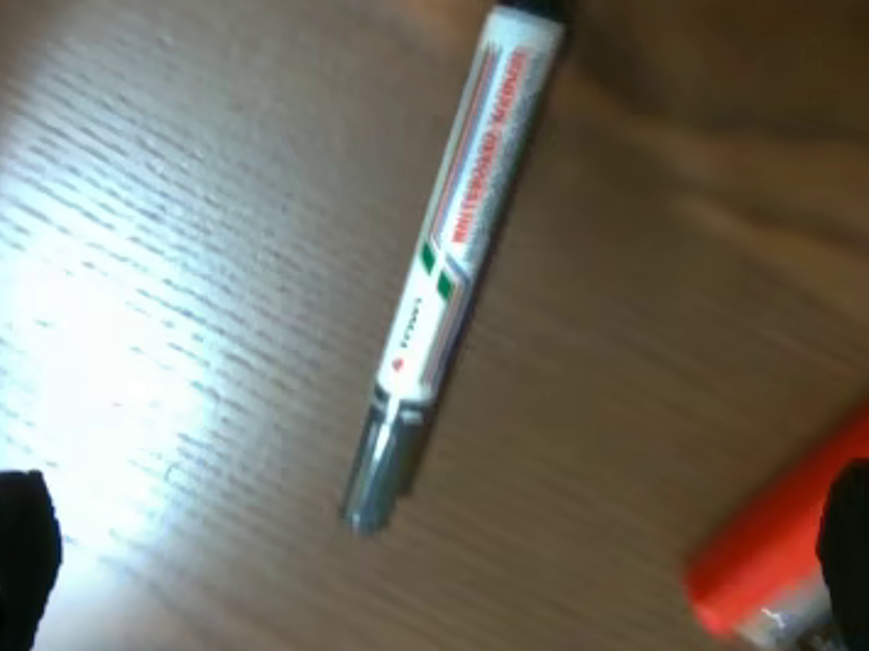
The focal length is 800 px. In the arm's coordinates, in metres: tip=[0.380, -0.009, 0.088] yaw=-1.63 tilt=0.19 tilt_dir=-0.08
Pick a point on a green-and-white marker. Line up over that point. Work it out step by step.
Green-and-white marker: at (527, 23)
Where the gripper would land: (431, 298)
Gap right in the picture: about 0.019 m
Gap up in the picture: about 0.060 m
Picture right, in the arm's axes = (cos(yaw), sin(yaw)) = (cos(-1.63), sin(-1.63)) = (-0.059, -0.998)
Picture up, in the arm's axes = (-sin(yaw), cos(yaw)) = (0.998, -0.059)
Move = gap right * picture right + gap up * picture up = 0.019 * (-0.059, -0.998) + 0.060 * (0.998, -0.059) = (0.059, -0.023) m
New position = tip + move = (0.380, -0.009) + (0.059, -0.023) = (0.439, -0.032) m
Length of the move = sqrt(0.059^2 + (-0.023)^2) = 0.063 m
Lined up already (within 0.02 m)? 0.063 >= 0.02, so no
